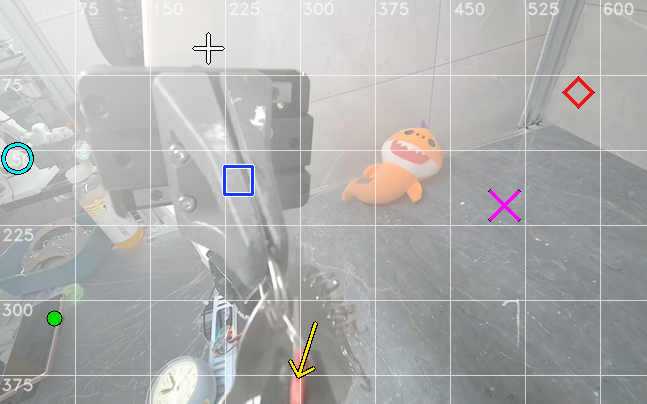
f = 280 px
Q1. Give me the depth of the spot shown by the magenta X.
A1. 57.4 cm

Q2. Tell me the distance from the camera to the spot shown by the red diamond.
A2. 69.6 cm

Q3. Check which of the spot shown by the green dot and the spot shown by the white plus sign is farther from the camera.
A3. The spot shown by the green dot

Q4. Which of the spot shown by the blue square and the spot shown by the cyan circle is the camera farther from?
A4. The spot shown by the cyan circle

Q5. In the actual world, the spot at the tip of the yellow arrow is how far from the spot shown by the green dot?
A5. 66.0 cm

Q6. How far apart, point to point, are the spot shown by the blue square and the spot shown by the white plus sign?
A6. 8.0 cm

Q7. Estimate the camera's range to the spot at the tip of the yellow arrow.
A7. 7.8 cm

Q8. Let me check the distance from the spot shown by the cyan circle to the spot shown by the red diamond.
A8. 162.6 cm

